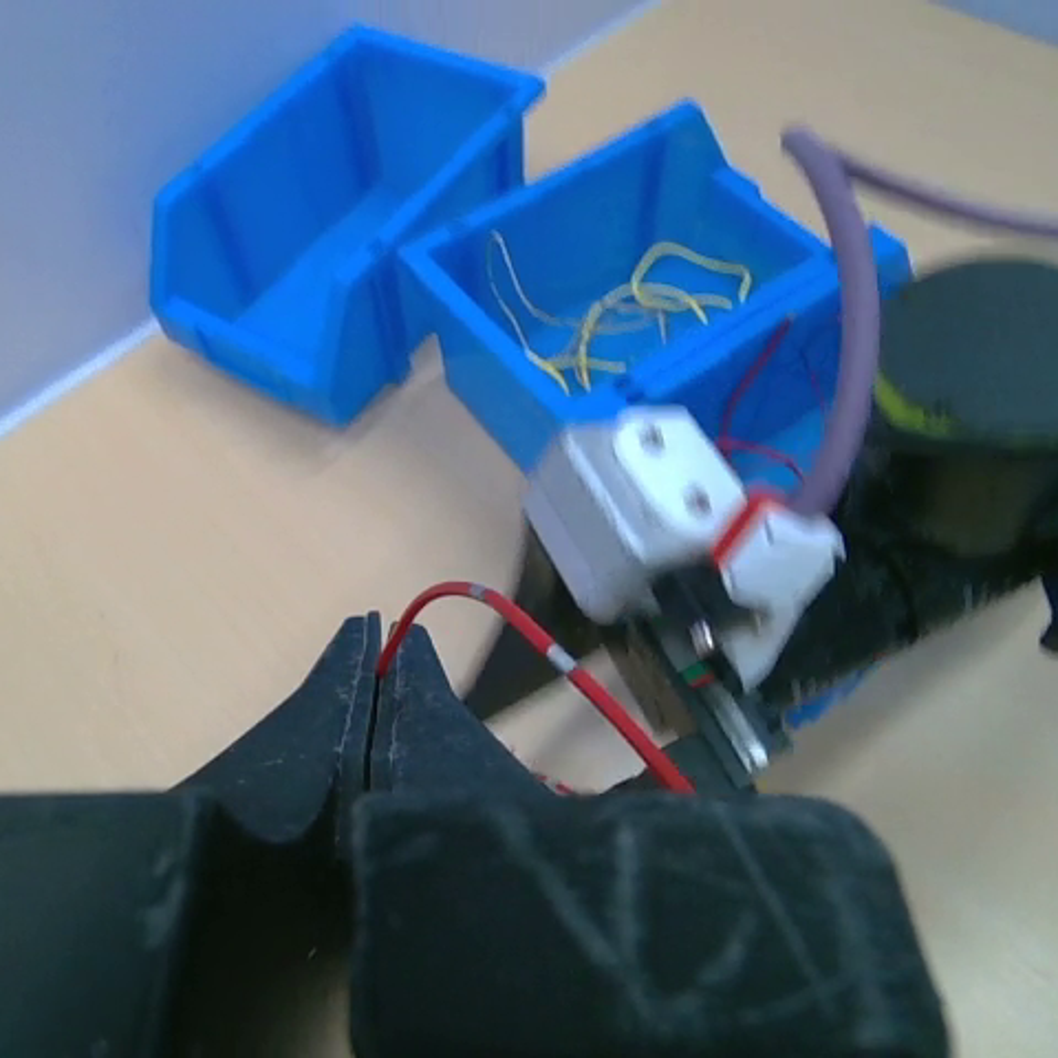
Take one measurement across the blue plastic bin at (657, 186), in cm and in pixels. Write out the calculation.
Physical size ≈ 22.9 cm
Opposite edges: (465, 405), (804, 230)
Apparent size = sqrt((804 - 465)^2 + (405 - 230)^2) = 382 px
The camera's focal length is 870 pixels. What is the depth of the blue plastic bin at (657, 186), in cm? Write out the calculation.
Depth = focal length * physical size / apparent size = 870 * 22.9 / 382 = 52.2 cm
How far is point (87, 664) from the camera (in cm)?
48.3
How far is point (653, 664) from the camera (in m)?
0.242
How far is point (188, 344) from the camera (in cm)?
55.8
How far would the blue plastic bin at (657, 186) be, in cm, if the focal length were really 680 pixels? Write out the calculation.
Depth = focal length * physical size / apparent size = 680 * 22.9 / 382 = 40.8 cm
